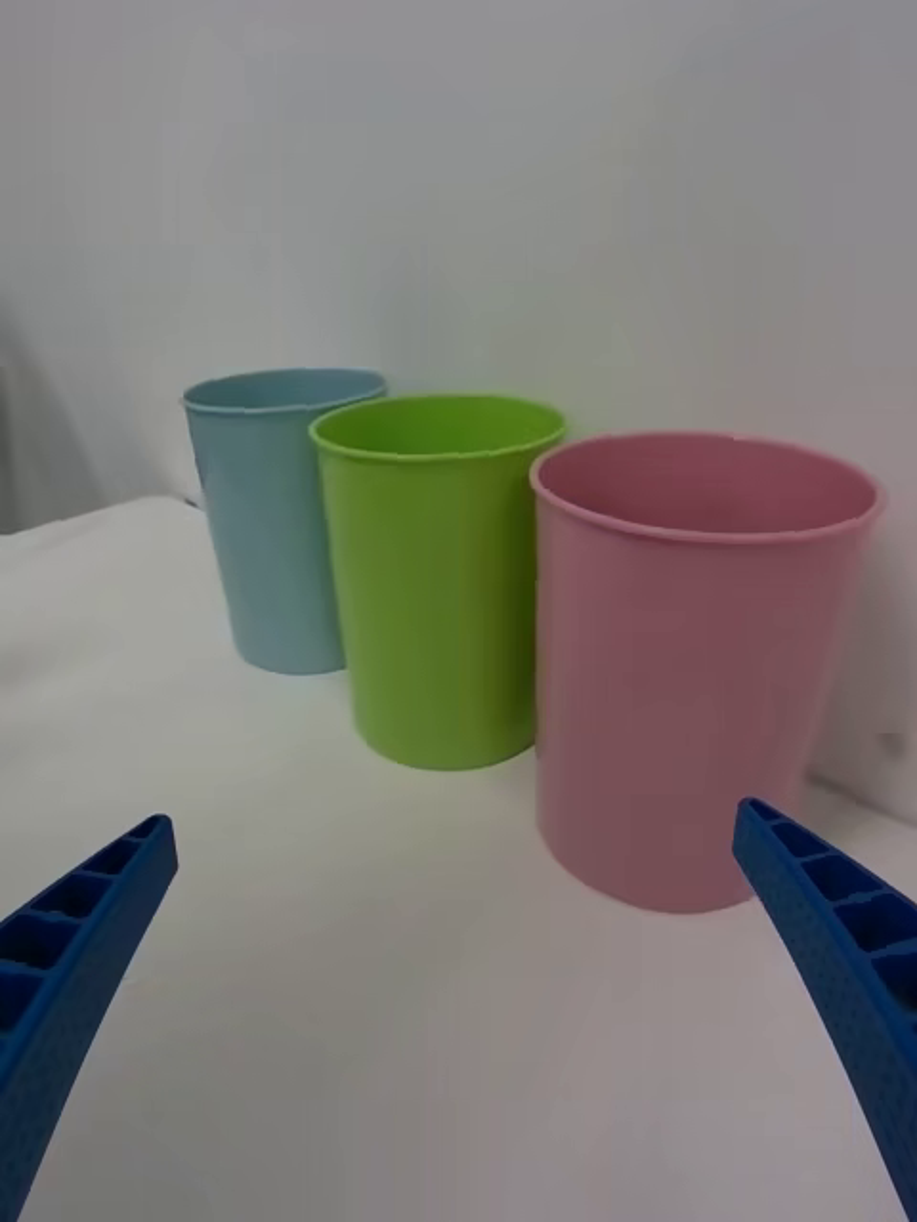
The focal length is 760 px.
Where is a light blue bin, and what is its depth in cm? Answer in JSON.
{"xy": [277, 526], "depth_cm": 55.6}
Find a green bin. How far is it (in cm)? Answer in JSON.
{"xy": [436, 583], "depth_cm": 44.2}
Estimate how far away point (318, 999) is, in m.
0.362
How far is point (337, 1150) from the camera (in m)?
0.302
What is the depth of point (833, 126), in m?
0.357
